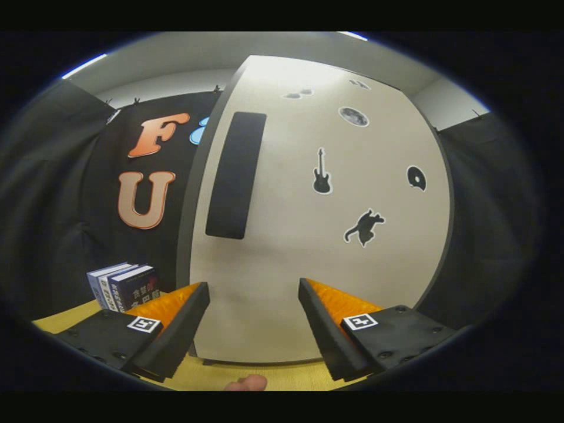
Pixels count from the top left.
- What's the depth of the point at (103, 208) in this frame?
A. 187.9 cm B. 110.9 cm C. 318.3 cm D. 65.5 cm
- D.
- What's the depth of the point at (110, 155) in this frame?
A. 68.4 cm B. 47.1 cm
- A.
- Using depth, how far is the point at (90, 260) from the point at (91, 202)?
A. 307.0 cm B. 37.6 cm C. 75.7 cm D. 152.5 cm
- B.
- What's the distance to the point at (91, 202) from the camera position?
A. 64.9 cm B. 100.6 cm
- A.
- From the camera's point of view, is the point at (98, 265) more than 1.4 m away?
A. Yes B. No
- B.
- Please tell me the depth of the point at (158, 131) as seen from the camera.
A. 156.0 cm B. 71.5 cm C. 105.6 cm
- B.
